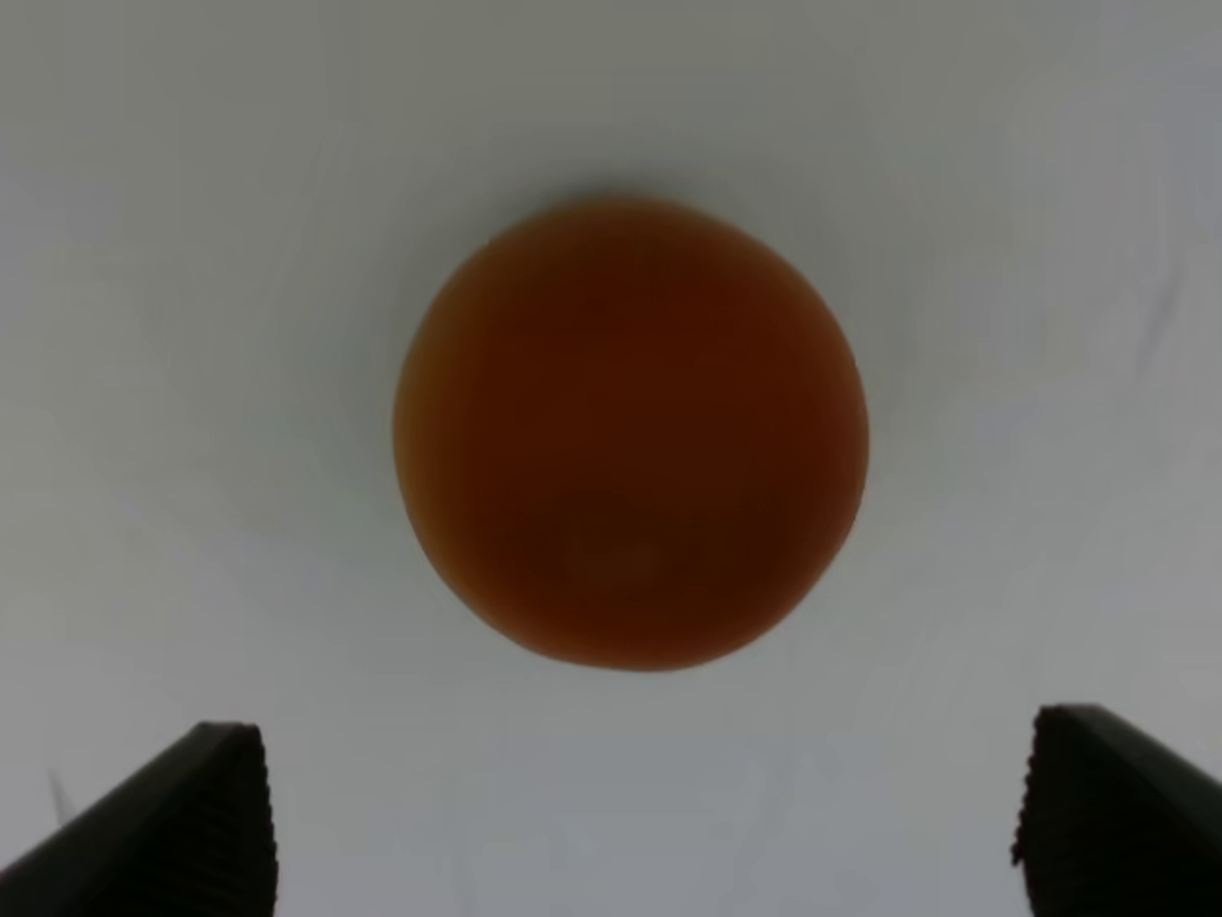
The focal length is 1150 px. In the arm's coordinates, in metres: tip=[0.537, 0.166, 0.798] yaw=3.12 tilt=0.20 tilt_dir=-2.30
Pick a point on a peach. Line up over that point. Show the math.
Peach: at (631, 432)
Spot straight below the gripper: (618, 643)
Error right in the picture ≈ 0.001 m
Error up in the picture ≈ 0.029 m
Picture right, in the arm's axes = (cos(yaw), sin(yaw)) = (cos(3.12), sin(3.12)) = (-1.000, 0.022)
Picture up, in the arm's axes = (-sin(yaw), cos(yaw)) = (-0.022, -1.000)
Move = error right * picture right + error up * picture up = 0.001 * (-1.000, 0.022) + 0.029 * (-0.022, -1.000) = (-0.002, -0.029) m
New position = tip + move = (0.537, 0.166) + (-0.002, -0.029) = (0.535, 0.137) m
Distance to move = sqrt((-0.002)^2 + (-0.029)^2) = 0.029 m
Lined up already (within 0.02 m)? 0.029 >= 0.02, so no
